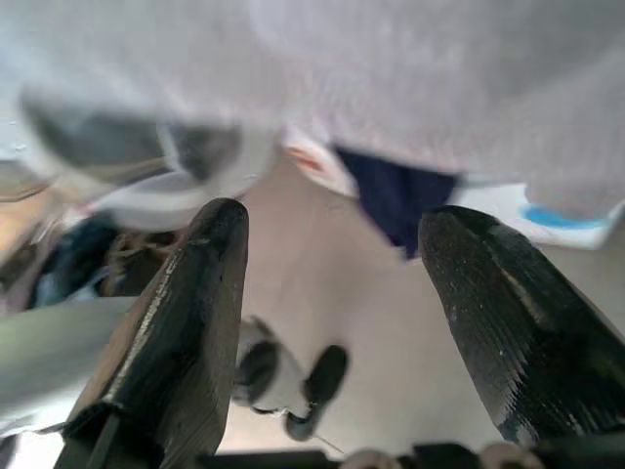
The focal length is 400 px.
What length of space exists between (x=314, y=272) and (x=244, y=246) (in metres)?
0.77

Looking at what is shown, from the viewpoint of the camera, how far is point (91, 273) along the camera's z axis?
83.3 centimetres

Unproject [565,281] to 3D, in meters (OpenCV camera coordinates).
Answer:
(0.041, 0.009, 0.063)

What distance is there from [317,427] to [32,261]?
27.98 inches

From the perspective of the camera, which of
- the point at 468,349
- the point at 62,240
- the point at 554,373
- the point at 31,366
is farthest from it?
the point at 62,240

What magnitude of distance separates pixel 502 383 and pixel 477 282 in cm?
1.8

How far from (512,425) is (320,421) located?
0.78 m

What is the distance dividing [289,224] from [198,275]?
832 millimetres

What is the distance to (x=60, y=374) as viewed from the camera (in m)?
0.26

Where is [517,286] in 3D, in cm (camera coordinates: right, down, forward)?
(3.3, 1.0, 6.3)

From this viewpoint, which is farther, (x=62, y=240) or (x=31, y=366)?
(x=62, y=240)

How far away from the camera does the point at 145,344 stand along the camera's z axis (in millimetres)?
57

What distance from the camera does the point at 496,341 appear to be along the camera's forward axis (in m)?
0.07

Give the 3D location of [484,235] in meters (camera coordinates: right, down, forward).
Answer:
(0.032, 0.002, 0.072)

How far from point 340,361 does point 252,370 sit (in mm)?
410

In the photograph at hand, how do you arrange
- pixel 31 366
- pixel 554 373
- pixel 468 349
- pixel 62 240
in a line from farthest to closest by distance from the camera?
pixel 62 240, pixel 31 366, pixel 468 349, pixel 554 373

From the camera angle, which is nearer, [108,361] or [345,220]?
[108,361]

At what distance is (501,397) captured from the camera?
70 mm

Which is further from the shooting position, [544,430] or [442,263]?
[442,263]

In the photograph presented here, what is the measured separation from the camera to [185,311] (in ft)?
0.20

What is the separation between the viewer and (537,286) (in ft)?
0.20

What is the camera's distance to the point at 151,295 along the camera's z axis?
64 millimetres

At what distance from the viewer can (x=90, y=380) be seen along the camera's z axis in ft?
0.19
